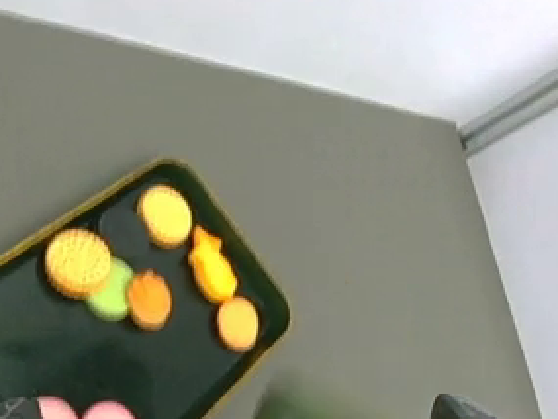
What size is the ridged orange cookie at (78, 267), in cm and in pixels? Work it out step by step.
Real size ≈ 5.2 cm
Edges: (78, 230), (78, 298)
Size in the image = 298 - 230 = 68 px
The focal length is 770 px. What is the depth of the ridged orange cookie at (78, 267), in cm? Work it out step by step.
Depth = focal length * real size / size in the image = 770 * 5.2 / 68 = 58.9 cm
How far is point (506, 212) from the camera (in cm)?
97.8
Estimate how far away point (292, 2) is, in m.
0.68
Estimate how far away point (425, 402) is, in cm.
76.4
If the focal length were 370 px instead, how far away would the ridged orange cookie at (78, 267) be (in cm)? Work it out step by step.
Depth = focal length * real size / size in the image = 370 * 5.2 / 68 = 28.3 cm
